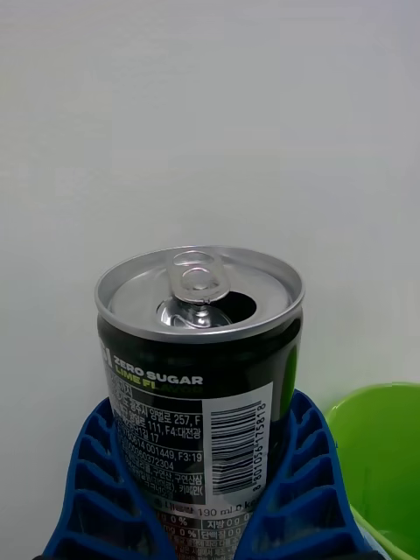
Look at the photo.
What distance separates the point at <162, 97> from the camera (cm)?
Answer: 18.5
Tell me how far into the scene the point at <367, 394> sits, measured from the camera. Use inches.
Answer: 12.7
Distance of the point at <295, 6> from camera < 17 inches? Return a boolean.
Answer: true
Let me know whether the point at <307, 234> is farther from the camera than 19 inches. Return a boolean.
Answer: false
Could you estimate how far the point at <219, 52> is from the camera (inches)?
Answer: 7.5
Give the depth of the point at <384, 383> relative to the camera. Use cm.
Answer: 32.6
